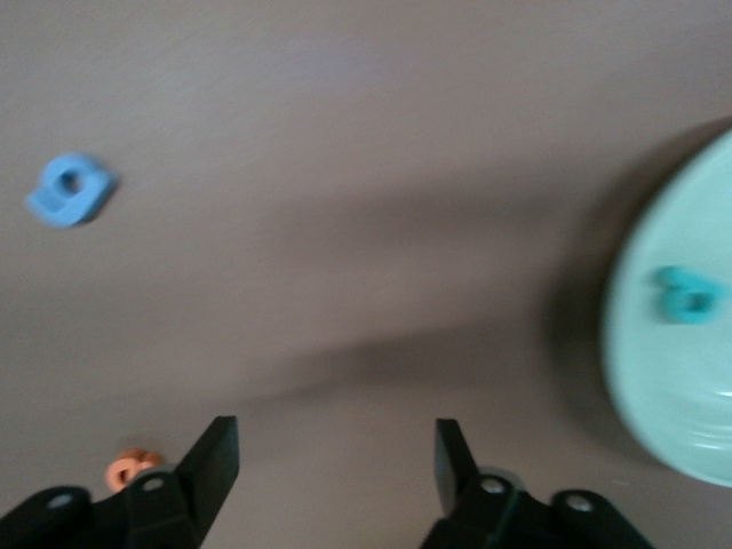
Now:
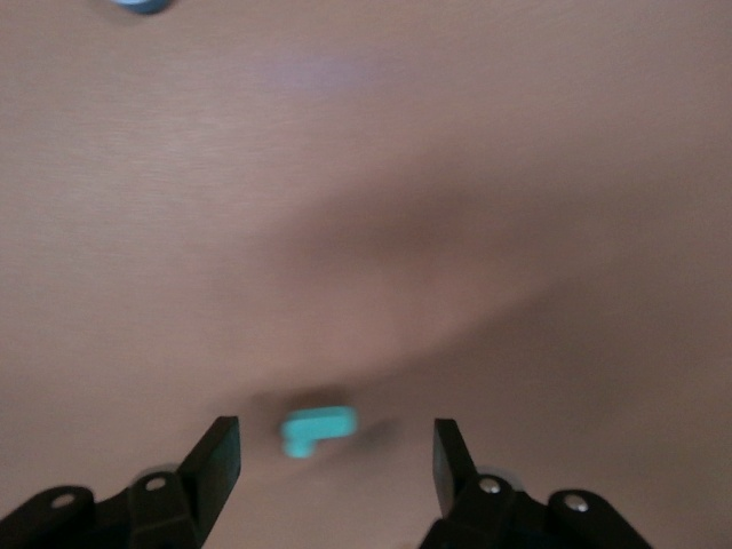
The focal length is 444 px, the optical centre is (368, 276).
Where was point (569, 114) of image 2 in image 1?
[368, 338]
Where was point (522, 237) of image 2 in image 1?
[323, 409]
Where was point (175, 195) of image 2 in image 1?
[80, 336]
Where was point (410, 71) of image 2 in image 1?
[259, 290]
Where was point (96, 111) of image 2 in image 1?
[30, 272]
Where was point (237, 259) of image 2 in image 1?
[119, 384]
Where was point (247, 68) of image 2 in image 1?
[143, 265]
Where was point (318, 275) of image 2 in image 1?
[175, 405]
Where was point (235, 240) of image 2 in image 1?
[119, 372]
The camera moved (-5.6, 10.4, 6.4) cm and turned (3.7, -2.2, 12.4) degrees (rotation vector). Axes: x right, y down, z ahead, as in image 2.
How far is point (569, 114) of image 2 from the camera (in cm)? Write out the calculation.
Match in image 1: (368, 338)
Lens distortion: small
Corrected for the turn = (368, 338) rotated by (-3.7, 2.2, -12.4) degrees = (402, 364)
Shift in y = 364 - 114 = 250 px
Pixels from centre = 364 - 276 = 88 px
Depth = (focal length * move down - pixels from centre * move ahead) / shift = (444 * 10.4 - 88 * 6.4) / 250 = (4617.6 - 563.2) / 250 = 4054.4 / 250 = 16.2 cm
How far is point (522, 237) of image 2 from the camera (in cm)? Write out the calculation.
Match in image 1: (323, 409)
Lens distortion: small
Corrected for the turn = (323, 409) rotated by (-3.7, 2.2, -12.4) degrees = (373, 445)
Shift in y = 445 - 237 = 208 px
Pixels from centre = 445 - 276 = 169 px
Depth = (focal length * move down - pixels from centre * move ahead) / shift = (444 * 10.4 - 169 * 6.4) / 208 = (4617.6 - 1081.6) / 208 = 3536 / 208 = 17.0 cm
